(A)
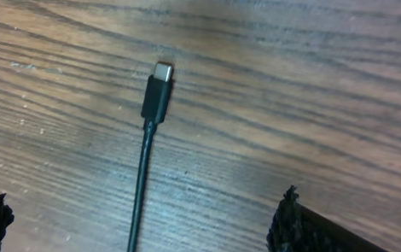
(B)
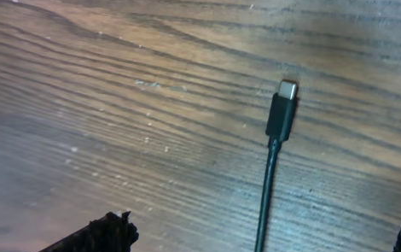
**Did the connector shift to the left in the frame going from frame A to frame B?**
No.

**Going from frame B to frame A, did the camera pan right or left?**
Right.

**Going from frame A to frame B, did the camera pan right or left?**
Left.

